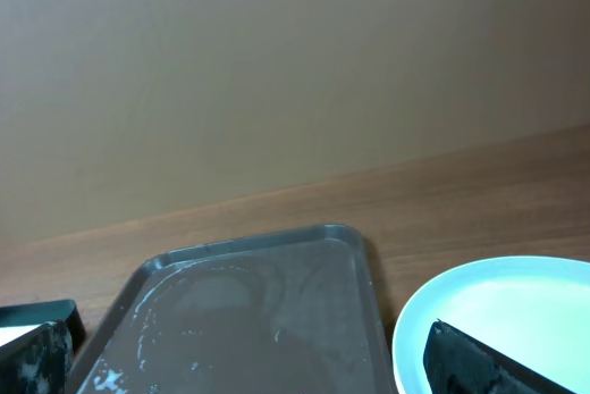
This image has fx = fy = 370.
forward distance from the gripper tips along the gripper's pointing direction to the tray at (241, 327): 20.7 centimeters
lateral correction for the plate at (530, 302): Right
the plate at (530, 302) forward separation from fingertips along the gripper's pointing direction: 15.0 centimeters
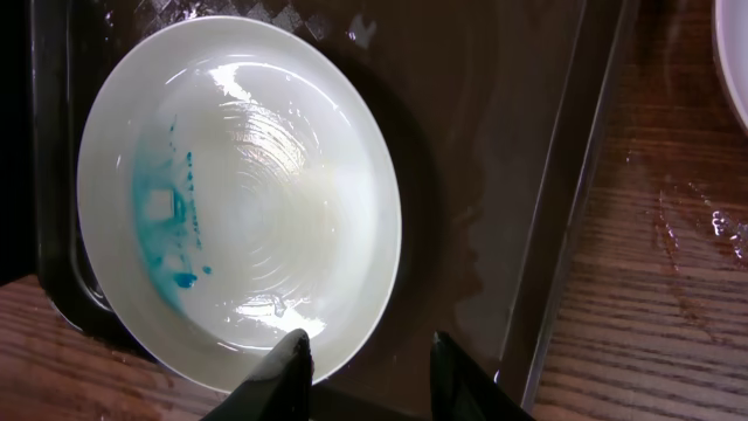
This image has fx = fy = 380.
forward distance from the gripper tips along the gripper's pointing direction to the plate at (240, 199): 11.1 centimeters
lateral correction for the plate at (240, 199): Left
the tray at (482, 75) forward separation from fingertips along the gripper's pointing direction: 9.7 centimeters
